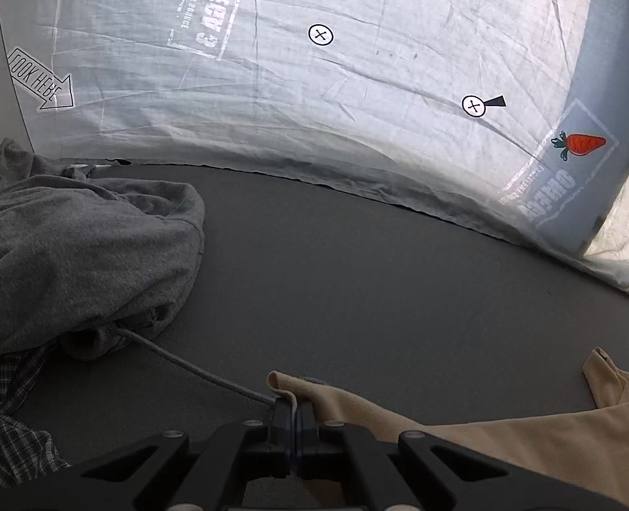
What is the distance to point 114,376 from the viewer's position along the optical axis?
0.225 m

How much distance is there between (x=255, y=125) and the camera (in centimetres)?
46.8

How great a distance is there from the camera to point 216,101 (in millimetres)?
454

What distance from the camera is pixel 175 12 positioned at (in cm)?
37.6

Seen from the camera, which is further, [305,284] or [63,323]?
[305,284]

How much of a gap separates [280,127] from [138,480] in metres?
0.460

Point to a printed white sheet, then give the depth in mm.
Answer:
[343, 84], 409 mm

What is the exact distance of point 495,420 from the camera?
0.236 metres

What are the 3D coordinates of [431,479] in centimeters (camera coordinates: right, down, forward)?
(2.7, 4.8, 6.7)

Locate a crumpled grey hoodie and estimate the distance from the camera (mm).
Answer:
(32, 256), 182 mm

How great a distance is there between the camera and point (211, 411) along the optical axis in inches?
8.57

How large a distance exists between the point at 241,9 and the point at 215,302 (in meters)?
0.351

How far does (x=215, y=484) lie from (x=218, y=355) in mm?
199

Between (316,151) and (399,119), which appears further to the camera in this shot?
(316,151)

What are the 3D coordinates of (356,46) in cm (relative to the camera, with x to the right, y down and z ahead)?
(5.1, -24.3, 37.4)

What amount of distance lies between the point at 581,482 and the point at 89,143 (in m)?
0.680

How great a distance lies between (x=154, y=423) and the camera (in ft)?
0.667

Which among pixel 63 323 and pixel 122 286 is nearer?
pixel 63 323

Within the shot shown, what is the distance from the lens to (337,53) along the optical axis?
1.264 feet
